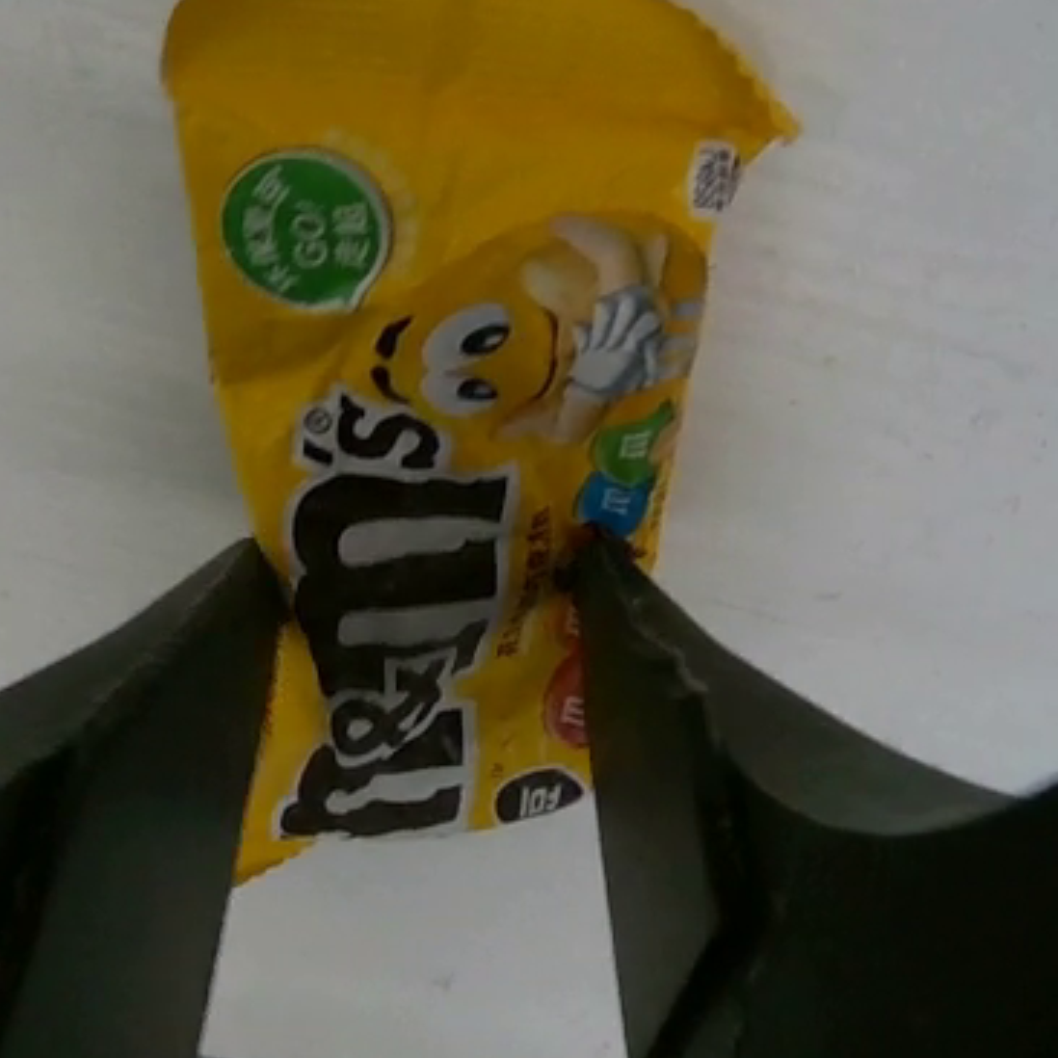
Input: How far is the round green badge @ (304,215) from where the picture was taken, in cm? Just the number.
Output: 10.8
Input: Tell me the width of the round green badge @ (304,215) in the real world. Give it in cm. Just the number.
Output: 1.6
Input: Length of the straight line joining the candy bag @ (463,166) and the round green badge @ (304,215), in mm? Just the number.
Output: 16
